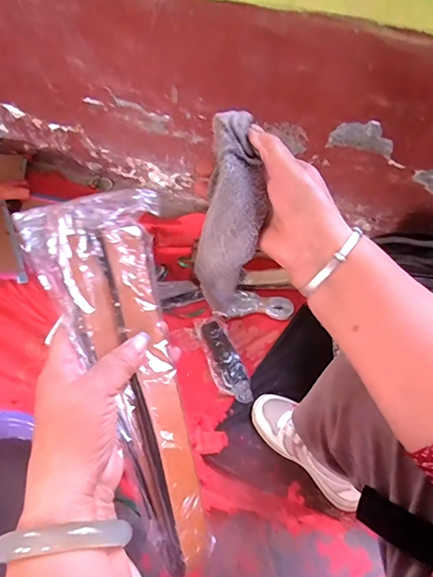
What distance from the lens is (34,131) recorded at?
118.0cm

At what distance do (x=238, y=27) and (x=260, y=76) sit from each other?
0.319 feet

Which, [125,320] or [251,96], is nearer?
[125,320]

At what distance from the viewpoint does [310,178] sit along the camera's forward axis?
0.325 metres

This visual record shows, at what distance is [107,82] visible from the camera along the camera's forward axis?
3.205 ft

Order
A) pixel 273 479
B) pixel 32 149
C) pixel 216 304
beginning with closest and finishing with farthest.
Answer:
pixel 273 479 < pixel 216 304 < pixel 32 149

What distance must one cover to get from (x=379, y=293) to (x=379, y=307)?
0.034ft

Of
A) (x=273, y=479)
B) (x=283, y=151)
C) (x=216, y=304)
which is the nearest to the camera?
(x=283, y=151)

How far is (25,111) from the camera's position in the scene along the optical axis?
1126 mm

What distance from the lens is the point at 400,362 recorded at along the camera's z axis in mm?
310

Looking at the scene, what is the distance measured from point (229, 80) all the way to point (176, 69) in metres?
0.117

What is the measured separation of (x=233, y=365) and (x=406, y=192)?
1.851 feet

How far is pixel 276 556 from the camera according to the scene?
0.701 metres

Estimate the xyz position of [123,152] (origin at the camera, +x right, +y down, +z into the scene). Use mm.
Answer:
(-247, -363, 1135)

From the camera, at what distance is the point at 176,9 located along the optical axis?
0.801 meters

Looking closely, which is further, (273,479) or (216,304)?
(216,304)

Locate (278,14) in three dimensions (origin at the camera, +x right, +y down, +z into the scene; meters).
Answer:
(0.112, -0.495, 0.770)

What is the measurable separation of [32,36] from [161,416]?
97.7 cm

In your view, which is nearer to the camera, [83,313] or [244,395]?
[83,313]

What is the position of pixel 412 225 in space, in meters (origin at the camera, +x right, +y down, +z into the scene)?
(0.482, -0.154, 1.044)

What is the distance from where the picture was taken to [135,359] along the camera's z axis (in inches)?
11.66

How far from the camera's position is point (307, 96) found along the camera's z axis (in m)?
0.867

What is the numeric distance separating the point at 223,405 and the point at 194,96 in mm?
667
